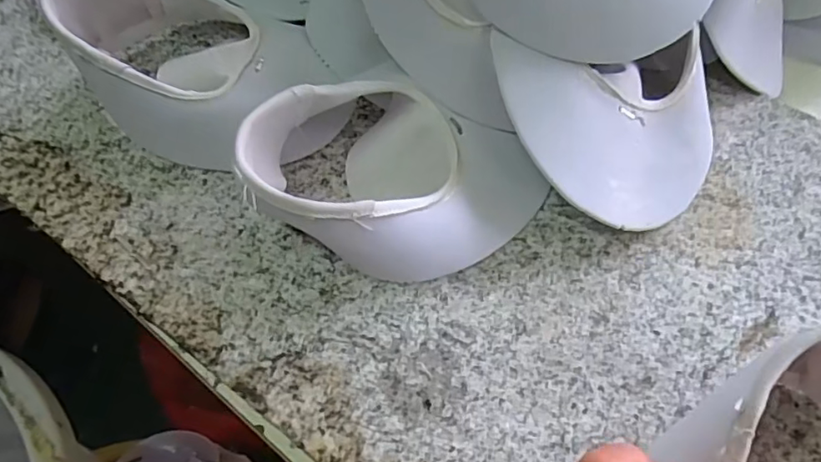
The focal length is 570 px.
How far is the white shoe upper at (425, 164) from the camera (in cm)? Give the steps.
Opposite edges: (249, 115), (513, 238)
Actual size ≈ 14.2 cm
Size in pixels = sqrt((513 - 249)^2 + (238 - 115)^2) = 291 px
Depth = focal length * actual size / size in pixels = 570 * 14.2 / 291 = 27.8 cm
